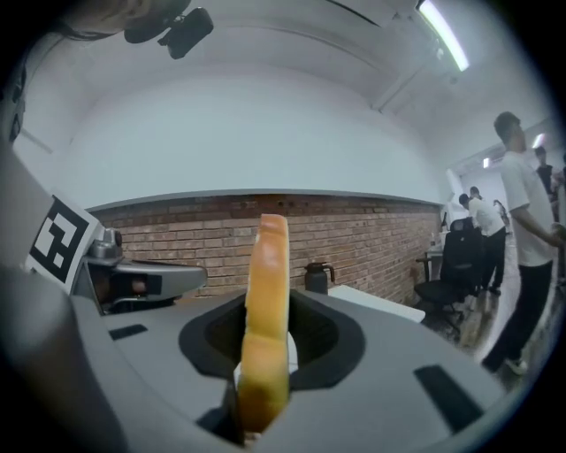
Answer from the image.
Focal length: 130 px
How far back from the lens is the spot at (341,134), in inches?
37.1 inches from the camera.
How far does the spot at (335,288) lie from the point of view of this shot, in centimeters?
The spot at (335,288) sits about 82.9 centimeters away.
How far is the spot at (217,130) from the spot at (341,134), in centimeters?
approx 96.0 centimeters
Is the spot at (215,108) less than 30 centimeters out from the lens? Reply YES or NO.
NO
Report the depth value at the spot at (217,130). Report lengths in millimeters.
About 696 millimeters from the camera.
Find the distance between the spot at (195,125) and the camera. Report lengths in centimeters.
The camera is 66.3 centimeters from the spot at (195,125).
